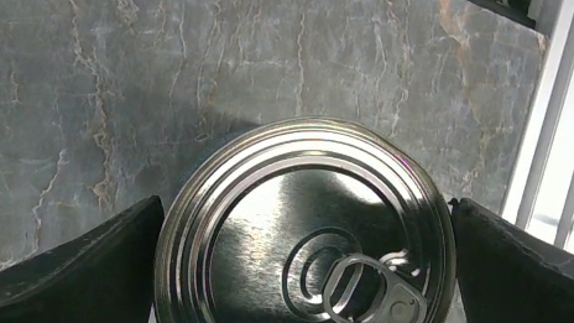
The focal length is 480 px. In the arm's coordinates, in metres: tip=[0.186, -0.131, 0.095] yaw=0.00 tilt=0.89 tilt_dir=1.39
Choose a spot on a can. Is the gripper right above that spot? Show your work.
Can: at (301, 271)
Going straight down, the gripper lands at: (306, 215)
Error right in the image: about -0.006 m
Error up in the image: about -0.012 m
Image right, in the arm's axes = (cos(yaw), sin(yaw)) = (cos(0.00), sin(0.00)) = (1.000, 0.000)
Image up, in the arm's axes = (-sin(yaw), cos(yaw)) = (0.000, 1.000)
Move = error right * image right + error up * image up = -0.006 * (1.000, 0.000) + (-0.012) * (0.000, 1.000) = (-0.006, -0.012) m
Target = tip + move = (0.186, -0.131) + (-0.006, -0.012) = (0.180, -0.143) m
Length of the move = sqrt((-0.006)^2 + (-0.012)^2) = 0.013 m
Lined up (within 0.02 m)? 0.013 < 0.02, so yes
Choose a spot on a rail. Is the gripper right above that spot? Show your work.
Rail: at (573, 86)
Going straight down, the gripper lands at: (306, 215)
Error right in the image: about 0.181 m
Error up in the image: about 0.058 m
Image right, in the arm's axes = (cos(yaw), sin(yaw)) = (cos(0.00), sin(0.00)) = (1.000, 0.000)
Image up, in the arm's axes = (-sin(yaw), cos(yaw)) = (0.000, 1.000)
Move = error right * image right + error up * image up = 0.181 * (1.000, 0.000) + 0.058 * (0.000, 1.000) = (0.181, 0.058) m
Target = tip + move = (0.186, -0.131) + (0.181, 0.058) = (0.367, -0.073) m
Length of the move = sqrt(0.181^2 + 0.058^2) = 0.190 m
Lined up (within 0.02 m)? 0.190 >= 0.02, so no
